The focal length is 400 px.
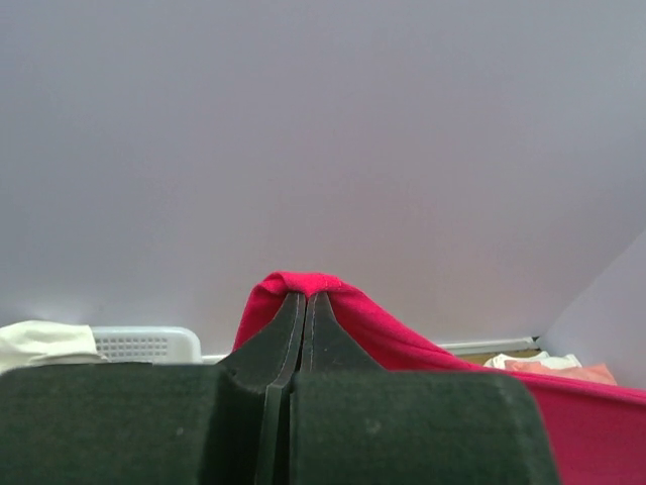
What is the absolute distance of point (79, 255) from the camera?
0.516m

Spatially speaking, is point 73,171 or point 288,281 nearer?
point 288,281

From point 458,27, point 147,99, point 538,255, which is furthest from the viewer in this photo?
point 538,255

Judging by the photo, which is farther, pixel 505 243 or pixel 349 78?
pixel 505 243

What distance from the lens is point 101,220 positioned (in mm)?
492

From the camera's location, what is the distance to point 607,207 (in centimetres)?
72.4

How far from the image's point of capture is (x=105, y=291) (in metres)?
0.566

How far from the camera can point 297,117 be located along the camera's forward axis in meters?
0.469

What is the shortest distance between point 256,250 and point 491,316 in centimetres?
57.3

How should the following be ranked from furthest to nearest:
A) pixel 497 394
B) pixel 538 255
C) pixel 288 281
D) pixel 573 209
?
1. pixel 538 255
2. pixel 573 209
3. pixel 288 281
4. pixel 497 394

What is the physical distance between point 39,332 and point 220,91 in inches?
17.02

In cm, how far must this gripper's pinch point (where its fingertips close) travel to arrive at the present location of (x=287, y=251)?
45.5

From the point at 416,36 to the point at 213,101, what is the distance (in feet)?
0.781

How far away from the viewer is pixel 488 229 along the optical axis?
68.3 centimetres

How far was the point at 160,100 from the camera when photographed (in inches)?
16.49

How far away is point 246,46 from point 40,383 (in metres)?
0.436

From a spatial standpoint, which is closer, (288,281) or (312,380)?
(312,380)

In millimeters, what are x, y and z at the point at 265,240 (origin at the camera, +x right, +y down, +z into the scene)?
(-87, -9, 578)

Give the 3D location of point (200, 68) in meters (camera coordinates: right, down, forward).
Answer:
(-0.130, -0.186, 0.408)

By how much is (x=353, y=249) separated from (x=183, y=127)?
0.311 m

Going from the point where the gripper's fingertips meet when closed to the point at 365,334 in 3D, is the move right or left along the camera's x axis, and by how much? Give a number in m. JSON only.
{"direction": "right", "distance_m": 0.023}

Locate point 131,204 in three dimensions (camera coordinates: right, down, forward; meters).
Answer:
(-0.241, -0.053, 0.488)

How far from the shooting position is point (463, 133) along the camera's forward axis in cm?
54.2

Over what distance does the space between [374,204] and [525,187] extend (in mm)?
259

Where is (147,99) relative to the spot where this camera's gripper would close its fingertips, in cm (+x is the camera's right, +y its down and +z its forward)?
(-18.2, -17.5, 26.6)

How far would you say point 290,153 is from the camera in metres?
0.496

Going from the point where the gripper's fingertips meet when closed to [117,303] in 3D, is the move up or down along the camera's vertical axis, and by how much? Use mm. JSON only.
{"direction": "down", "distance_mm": 65}
